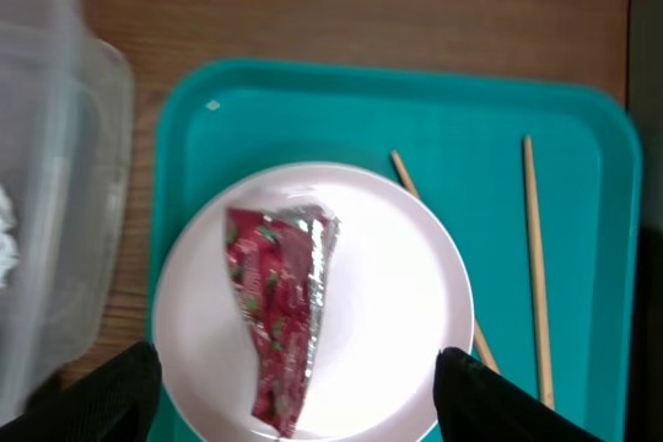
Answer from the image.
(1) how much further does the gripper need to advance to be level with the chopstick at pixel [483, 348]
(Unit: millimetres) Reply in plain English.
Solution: That'd be 126 millimetres.
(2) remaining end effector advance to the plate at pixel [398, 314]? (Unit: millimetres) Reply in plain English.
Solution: I'd say 130 millimetres.
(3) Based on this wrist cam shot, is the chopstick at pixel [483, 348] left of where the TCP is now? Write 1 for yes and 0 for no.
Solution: 0
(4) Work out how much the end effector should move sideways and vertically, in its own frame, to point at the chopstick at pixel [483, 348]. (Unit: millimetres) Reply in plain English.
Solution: The gripper should go 121 millimetres to the right and 115 millimetres down.
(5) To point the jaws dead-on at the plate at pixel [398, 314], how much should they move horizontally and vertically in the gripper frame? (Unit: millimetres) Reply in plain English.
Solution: The alignment correction needed for the plate at pixel [398, 314] in the gripper's frame is 63 millimetres to the right and 92 millimetres down.
